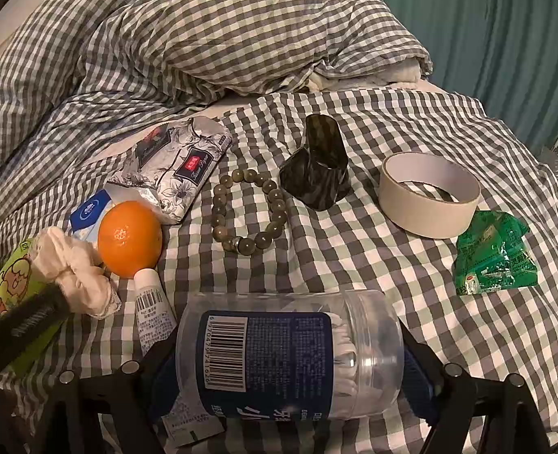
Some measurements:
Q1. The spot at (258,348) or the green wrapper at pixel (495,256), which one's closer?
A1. the spot at (258,348)

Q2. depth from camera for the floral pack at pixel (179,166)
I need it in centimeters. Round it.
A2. 21 centimeters

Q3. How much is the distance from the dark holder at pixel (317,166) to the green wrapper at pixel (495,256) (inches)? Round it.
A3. 6 inches

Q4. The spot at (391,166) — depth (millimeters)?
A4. 192 millimeters

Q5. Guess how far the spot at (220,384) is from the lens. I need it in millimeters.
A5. 70 millimeters

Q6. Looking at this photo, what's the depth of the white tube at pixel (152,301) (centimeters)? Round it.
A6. 14 centimeters

